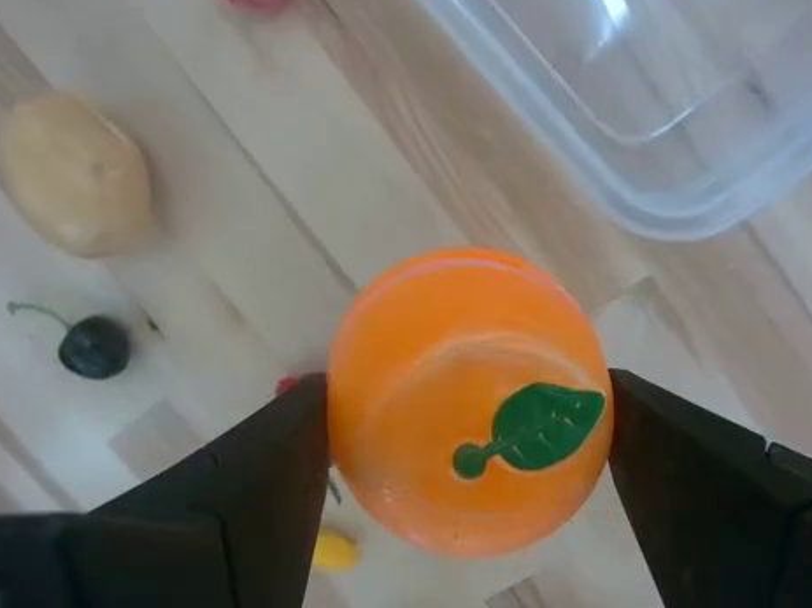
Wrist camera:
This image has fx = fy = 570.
Looking through the camera, the toy orange is about 0.086 m away.
The span of the toy orange from edge to edge is 0.045 m.
